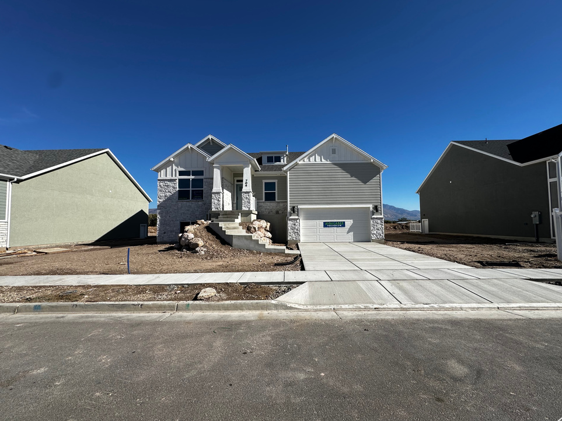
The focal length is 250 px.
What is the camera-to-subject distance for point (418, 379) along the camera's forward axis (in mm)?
2872

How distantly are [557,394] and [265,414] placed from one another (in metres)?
3.06

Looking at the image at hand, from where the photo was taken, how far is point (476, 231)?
21.6 m

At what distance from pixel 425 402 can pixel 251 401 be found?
5.77ft

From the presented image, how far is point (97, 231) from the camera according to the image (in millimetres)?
21605

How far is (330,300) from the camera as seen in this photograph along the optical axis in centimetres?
563

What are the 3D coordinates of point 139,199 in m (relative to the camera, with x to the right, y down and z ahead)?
(-14.89, -1.17, 26.90)

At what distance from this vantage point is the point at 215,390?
108 inches

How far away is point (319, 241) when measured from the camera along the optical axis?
1763 cm

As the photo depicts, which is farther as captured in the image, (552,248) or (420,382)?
(552,248)

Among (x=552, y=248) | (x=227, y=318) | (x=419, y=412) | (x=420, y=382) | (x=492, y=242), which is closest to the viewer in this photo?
(x=419, y=412)

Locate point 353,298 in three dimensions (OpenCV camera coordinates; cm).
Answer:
(164, 200, 566)

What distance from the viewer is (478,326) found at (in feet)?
14.2

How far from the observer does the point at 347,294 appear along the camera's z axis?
591 centimetres

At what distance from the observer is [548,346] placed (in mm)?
3598

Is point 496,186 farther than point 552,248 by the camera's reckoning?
Yes

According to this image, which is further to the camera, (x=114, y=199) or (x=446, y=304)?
(x=114, y=199)

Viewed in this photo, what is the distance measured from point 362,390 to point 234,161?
15252 millimetres

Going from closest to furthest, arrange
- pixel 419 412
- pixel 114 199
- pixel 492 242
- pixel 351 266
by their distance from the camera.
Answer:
pixel 419 412 → pixel 351 266 → pixel 492 242 → pixel 114 199

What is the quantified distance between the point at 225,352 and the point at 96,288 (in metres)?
5.07

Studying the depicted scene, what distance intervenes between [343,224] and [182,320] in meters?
14.4

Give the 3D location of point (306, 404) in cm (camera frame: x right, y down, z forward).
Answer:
(26, 195, 251)

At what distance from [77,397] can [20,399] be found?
593mm
